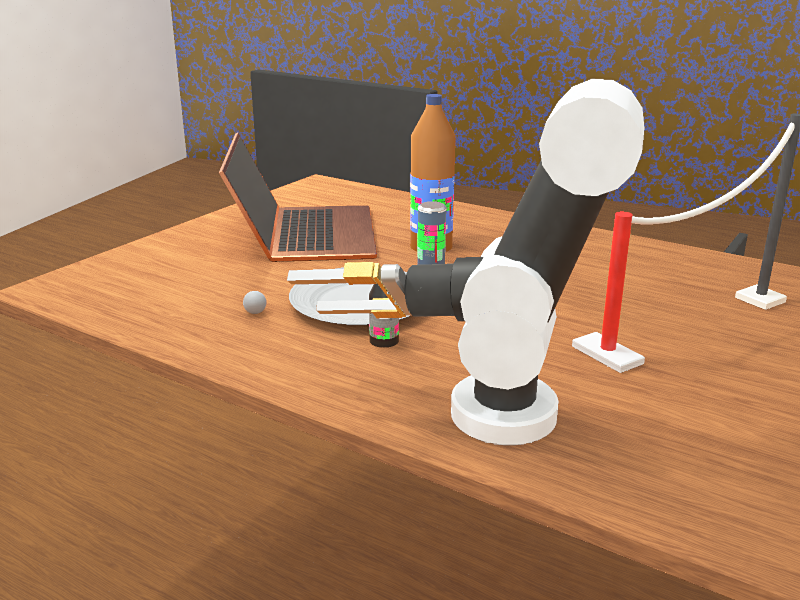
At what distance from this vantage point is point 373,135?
313.0cm

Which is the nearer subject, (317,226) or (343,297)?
(343,297)

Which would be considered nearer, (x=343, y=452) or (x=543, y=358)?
(x=543, y=358)

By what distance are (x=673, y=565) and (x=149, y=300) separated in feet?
3.243

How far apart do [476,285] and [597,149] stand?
0.216 meters

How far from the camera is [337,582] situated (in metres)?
1.930

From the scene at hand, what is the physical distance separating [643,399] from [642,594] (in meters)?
0.924

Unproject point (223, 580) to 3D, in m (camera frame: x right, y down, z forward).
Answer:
(-0.412, 0.655, 1.935)

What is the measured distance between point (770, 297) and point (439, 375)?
64.5 cm

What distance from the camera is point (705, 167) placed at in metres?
4.365

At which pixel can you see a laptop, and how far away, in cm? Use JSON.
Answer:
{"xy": [295, 223], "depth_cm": 182.2}

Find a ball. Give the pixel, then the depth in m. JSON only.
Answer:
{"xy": [254, 302], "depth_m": 1.404}

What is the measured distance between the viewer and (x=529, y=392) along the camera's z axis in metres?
1.078

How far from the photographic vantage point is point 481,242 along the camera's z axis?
175.1cm

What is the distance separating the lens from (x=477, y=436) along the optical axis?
1073 millimetres

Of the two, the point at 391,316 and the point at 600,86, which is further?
the point at 391,316

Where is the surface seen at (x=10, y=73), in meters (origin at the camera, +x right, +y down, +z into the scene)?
(-1.871, -1.088, 3.980)

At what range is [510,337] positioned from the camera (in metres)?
1.013

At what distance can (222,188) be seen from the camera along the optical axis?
4811mm
